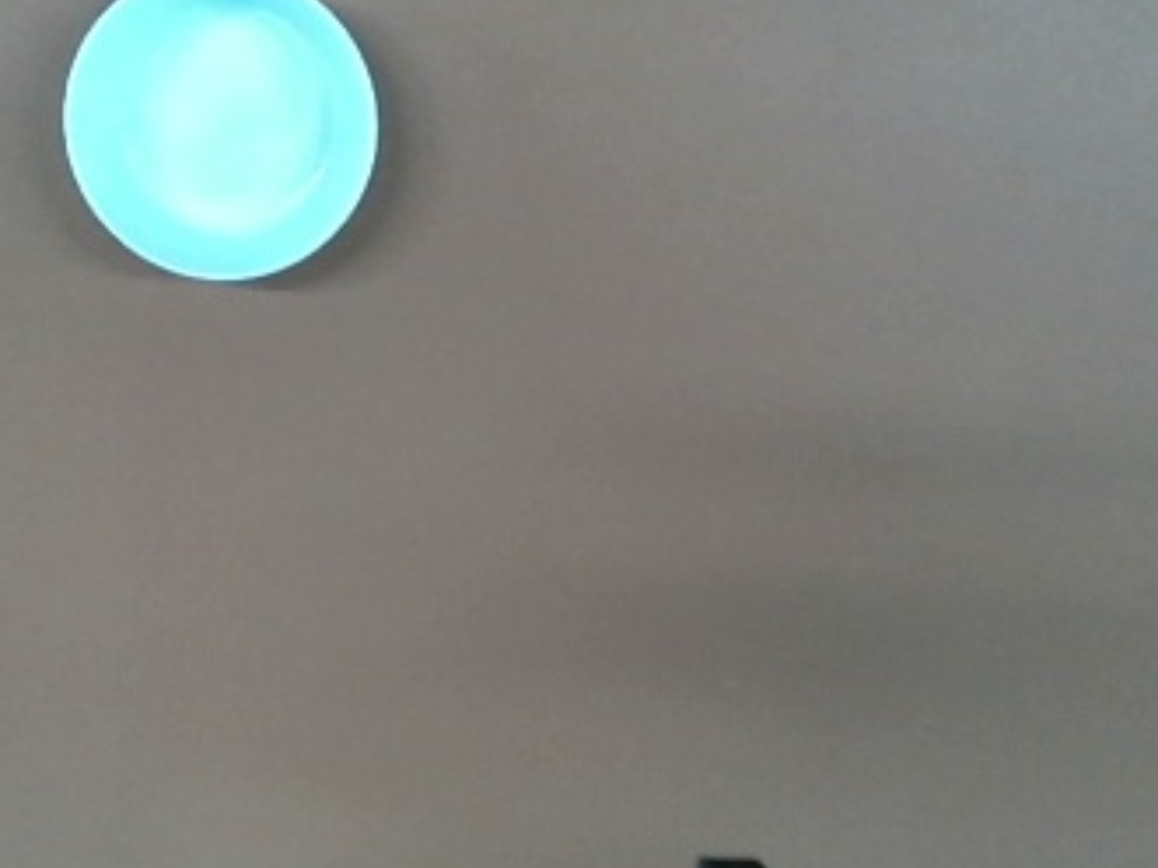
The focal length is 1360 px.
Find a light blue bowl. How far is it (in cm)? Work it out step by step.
Location: (222, 117)
Endpoints: (64, 122), (376, 122)
Apparent size = 376 - 64 = 312 px
Physical size: about 12.1 cm
Depth = focal length * physical size / apparent size = 1360 * 12.1 / 312 = 52.7 cm
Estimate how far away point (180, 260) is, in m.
0.55
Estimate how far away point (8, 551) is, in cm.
60.3
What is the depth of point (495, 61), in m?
0.56
